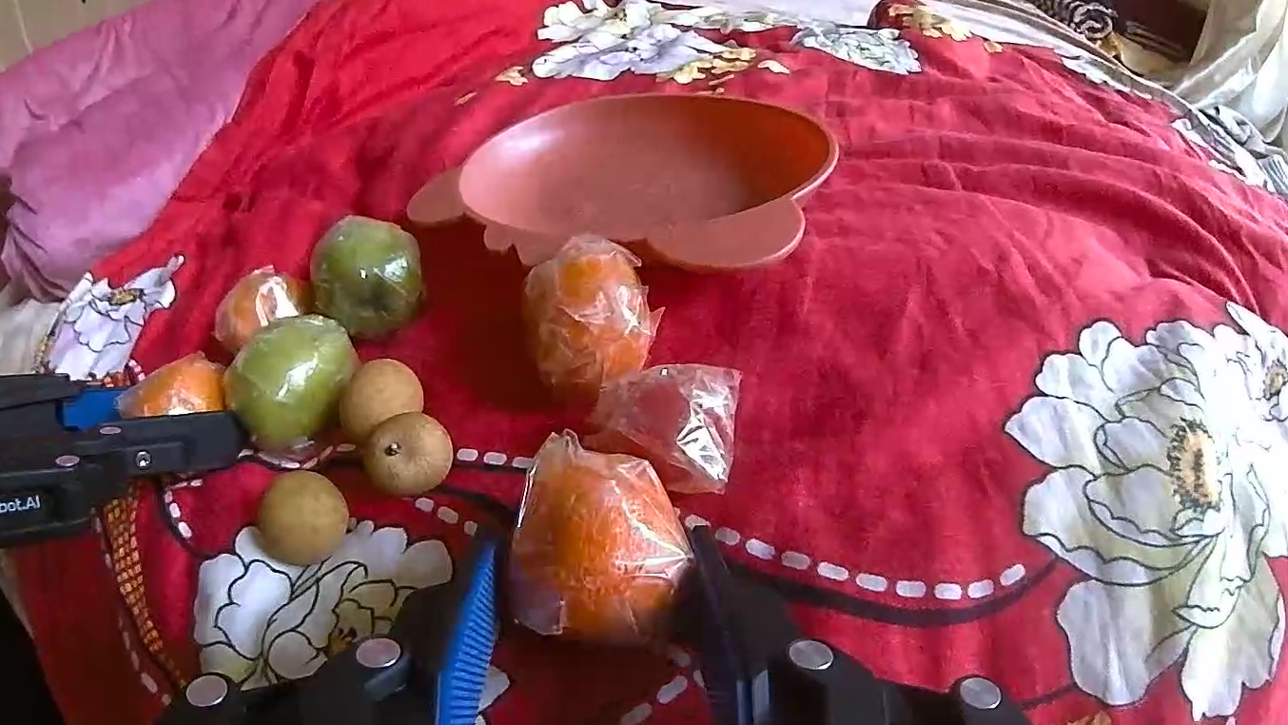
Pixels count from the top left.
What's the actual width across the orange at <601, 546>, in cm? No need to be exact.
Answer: roughly 3 cm
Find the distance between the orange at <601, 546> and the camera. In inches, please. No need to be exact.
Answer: roughly 4 in
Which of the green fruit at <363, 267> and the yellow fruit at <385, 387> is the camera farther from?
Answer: the green fruit
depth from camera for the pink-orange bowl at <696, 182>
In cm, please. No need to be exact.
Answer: roughly 23 cm
